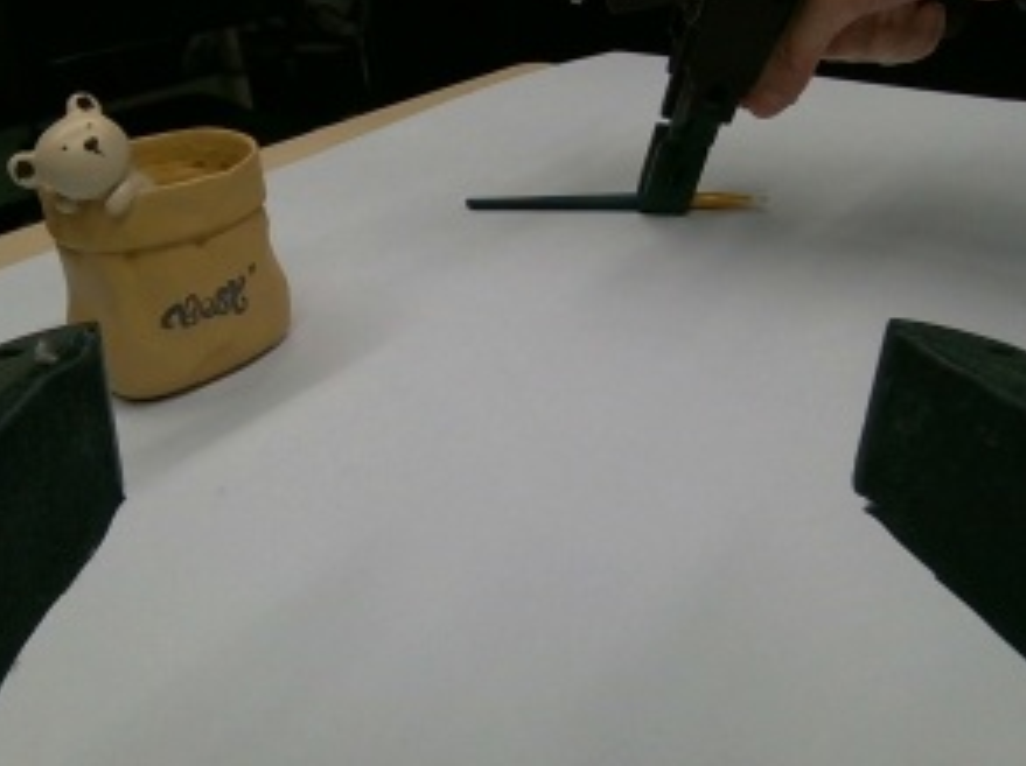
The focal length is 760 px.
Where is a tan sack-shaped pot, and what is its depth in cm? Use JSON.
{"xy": [173, 274], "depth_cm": 25.8}
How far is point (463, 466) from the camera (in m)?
0.240
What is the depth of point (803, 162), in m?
0.435
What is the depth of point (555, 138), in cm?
49.7
